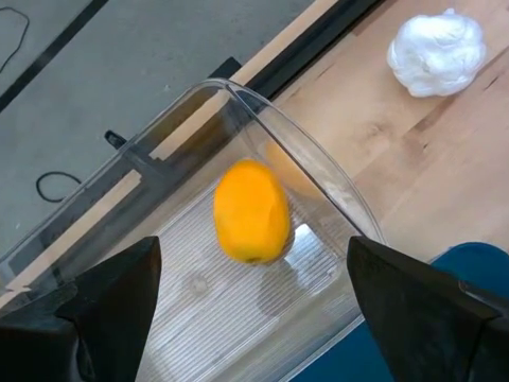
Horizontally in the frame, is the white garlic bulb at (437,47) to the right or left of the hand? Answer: right
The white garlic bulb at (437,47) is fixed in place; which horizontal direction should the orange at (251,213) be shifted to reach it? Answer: right
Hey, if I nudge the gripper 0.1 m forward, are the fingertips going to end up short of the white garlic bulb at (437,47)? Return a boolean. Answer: true
